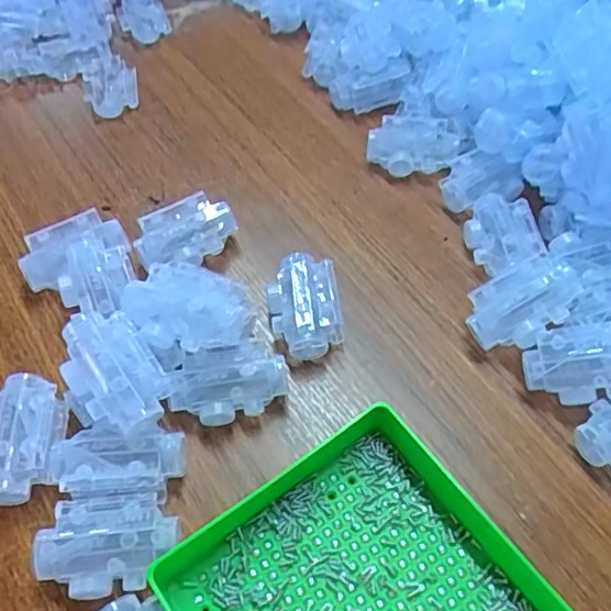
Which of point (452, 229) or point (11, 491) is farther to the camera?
point (452, 229)

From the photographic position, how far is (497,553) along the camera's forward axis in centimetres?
31.7

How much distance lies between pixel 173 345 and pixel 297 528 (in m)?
0.125

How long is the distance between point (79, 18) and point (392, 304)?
16.53 inches

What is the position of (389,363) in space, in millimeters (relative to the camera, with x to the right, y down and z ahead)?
(54, 37, 395)

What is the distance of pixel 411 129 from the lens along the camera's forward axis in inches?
18.93

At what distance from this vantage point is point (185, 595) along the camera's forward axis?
30.6cm

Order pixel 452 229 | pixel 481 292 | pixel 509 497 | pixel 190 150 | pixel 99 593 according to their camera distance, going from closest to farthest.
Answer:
pixel 99 593, pixel 509 497, pixel 481 292, pixel 452 229, pixel 190 150

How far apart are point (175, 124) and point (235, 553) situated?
34.9 centimetres

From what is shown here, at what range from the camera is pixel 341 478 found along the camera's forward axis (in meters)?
0.339

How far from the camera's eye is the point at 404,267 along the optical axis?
43.9 centimetres

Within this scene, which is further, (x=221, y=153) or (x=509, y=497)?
(x=221, y=153)

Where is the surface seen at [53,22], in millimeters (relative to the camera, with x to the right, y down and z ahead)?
(-230, -258, 563)

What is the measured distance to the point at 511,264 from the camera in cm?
39.6

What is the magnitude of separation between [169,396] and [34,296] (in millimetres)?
136

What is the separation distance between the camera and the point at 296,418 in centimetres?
37.5

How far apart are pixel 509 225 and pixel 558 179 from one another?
0.159ft

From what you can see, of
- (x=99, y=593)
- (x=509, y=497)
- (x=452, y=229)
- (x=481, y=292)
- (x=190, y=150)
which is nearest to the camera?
(x=99, y=593)

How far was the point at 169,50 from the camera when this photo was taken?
1.860 feet

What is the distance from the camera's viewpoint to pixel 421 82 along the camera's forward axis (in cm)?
49.9

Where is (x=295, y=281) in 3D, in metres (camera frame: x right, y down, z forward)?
(-0.007, -0.015, 0.393)

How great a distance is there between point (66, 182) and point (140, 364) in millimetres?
211
